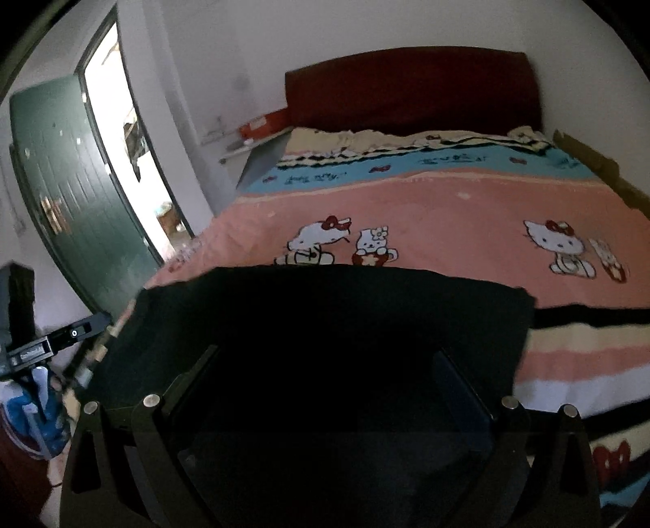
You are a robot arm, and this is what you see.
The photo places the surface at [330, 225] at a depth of 58.4 cm.
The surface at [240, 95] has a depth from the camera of 120.3 cm.
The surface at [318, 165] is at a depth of 103.4 cm.
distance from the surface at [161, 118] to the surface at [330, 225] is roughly 110.8 cm
